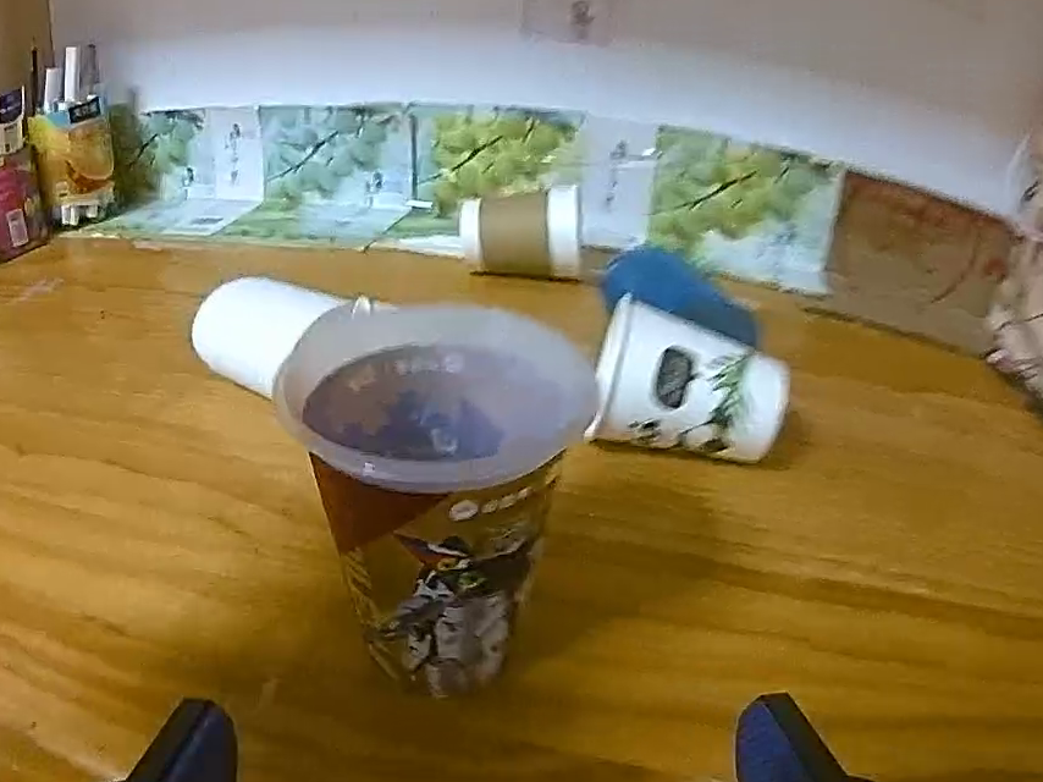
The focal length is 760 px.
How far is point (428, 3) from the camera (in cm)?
51.8
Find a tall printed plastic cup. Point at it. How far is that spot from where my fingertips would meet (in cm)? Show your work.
Where the fingertips would meet: at (496, 710), depth: about 12.9 cm
Tall printed plastic cup: at (432, 419), depth: about 25.1 cm
Forward = object depth - fingertip depth = 25.1 - 12.9 = 12.2 cm
Right of the fingertips: about -2.0 cm
Down from the fingertips: about -6.4 cm
Distance = sqrt(forward^2 + right^2 + down^2) = sqrt(12.2^2 + (-2.0)^2 + (-6.4)^2) = 13.9 cm
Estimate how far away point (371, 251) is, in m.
0.56
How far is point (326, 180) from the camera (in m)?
0.64
